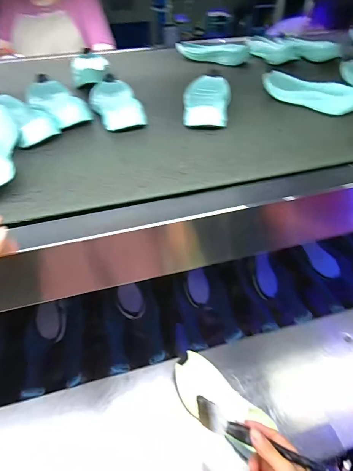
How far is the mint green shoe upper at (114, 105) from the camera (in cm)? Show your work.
Endpoints: (102, 80), (133, 128)
Real size ≈ 10.8 cm
Size in pixels = √((133 - 102)² + (128 - 80)²) = 57 px
Focal length ≈ 290 px
Depth = focal length × real size / size in pixels = 290 × 10.8 / 57 = 54.9 cm
